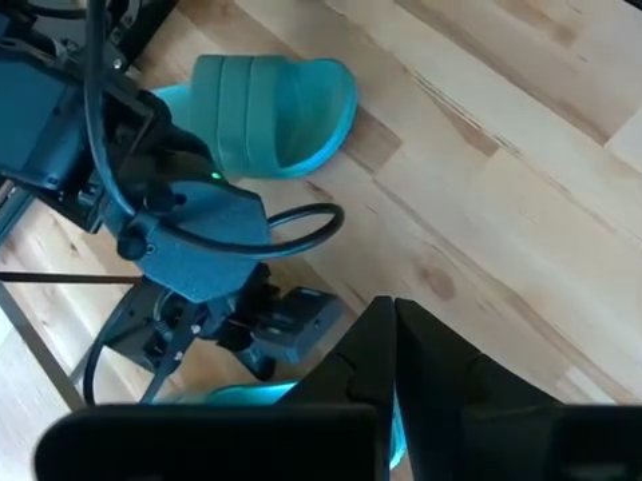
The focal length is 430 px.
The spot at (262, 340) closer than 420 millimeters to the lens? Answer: Yes
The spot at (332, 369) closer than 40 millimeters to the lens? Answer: No
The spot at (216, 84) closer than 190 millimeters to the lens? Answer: No
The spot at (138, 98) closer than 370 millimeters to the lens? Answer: Yes
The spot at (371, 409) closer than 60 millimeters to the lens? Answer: Yes
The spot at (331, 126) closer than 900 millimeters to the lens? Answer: Yes
